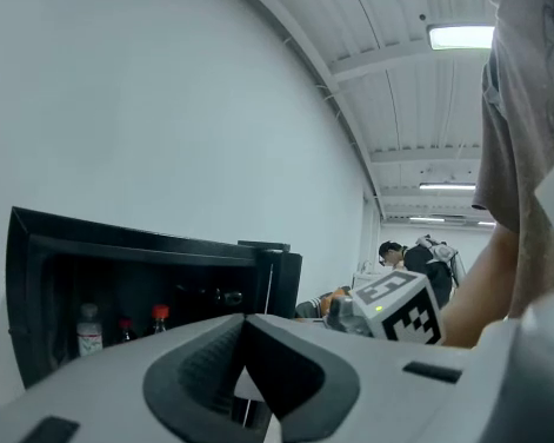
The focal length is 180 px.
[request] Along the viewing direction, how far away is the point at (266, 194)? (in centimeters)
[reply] The camera is separated from the point at (266, 194) by 94.5 cm.
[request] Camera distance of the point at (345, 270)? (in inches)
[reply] From the lens, the point at (345, 270) is about 90.1 in away.
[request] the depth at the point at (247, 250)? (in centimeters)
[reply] In this image, the depth of the point at (247, 250) is roughly 29.5 cm.
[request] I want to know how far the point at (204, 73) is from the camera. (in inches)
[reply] The depth of the point at (204, 73) is 24.1 in.
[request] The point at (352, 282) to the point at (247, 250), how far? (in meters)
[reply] The distance separating the point at (352, 282) and the point at (247, 250) is roughly 2.944 m.
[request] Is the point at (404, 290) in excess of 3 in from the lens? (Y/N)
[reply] Y
